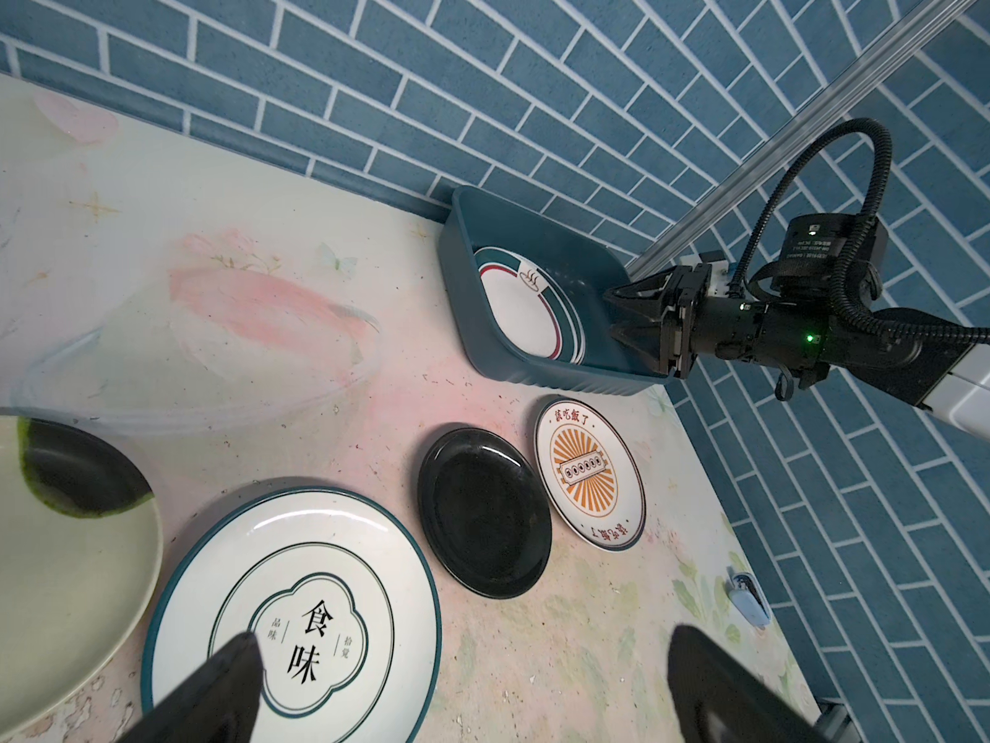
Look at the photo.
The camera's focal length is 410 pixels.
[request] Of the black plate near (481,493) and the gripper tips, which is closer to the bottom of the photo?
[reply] the gripper tips
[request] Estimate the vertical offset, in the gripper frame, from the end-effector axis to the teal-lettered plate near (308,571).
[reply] down: 14.3 centimeters
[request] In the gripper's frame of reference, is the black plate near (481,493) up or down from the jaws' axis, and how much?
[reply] down: 16.5 centimeters
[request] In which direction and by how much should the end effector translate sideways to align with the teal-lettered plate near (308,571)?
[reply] left: 10.8 centimeters
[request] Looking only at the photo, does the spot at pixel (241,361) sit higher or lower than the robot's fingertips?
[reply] higher
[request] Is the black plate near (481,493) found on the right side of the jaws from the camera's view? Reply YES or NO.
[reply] YES
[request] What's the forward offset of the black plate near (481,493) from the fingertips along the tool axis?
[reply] approx. 26.4 centimeters
